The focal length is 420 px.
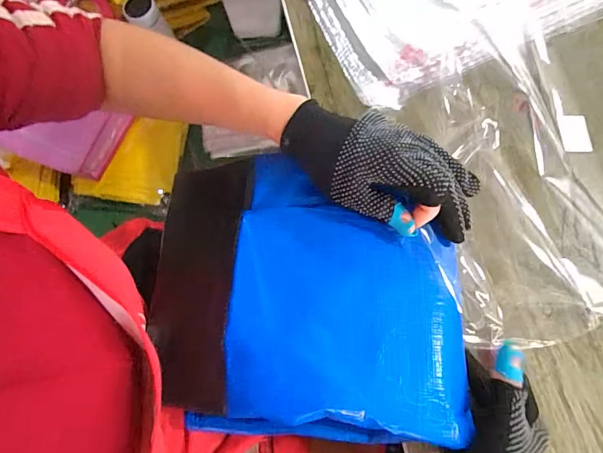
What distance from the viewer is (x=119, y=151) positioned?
34.75 inches

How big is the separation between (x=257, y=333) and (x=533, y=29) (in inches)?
16.97

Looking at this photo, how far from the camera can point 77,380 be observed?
0.738 feet

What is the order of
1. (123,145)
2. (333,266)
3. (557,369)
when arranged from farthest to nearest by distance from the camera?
(123,145) > (557,369) > (333,266)

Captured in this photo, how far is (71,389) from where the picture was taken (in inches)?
8.69

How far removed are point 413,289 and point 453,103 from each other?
0.589 feet

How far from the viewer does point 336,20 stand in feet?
1.61

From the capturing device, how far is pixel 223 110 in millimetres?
353

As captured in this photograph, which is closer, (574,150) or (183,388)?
(183,388)

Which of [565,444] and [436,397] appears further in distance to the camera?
[565,444]

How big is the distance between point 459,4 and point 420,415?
0.43 metres

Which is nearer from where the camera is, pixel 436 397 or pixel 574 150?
pixel 436 397

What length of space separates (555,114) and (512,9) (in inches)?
5.10

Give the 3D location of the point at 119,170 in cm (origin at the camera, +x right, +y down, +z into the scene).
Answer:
(-38.5, -11.8, 87.6)

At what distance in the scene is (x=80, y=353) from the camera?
0.23m

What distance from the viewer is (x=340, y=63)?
18.47 inches

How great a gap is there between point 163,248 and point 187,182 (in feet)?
0.23

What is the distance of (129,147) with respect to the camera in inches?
34.94

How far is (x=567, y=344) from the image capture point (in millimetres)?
377

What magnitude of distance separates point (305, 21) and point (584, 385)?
46.5cm

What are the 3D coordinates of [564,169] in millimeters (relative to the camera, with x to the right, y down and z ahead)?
(257, -56, 411)

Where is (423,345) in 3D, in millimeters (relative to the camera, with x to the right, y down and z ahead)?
(92, 89, 312)

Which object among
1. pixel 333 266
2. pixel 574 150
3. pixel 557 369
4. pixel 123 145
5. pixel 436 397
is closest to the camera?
pixel 436 397
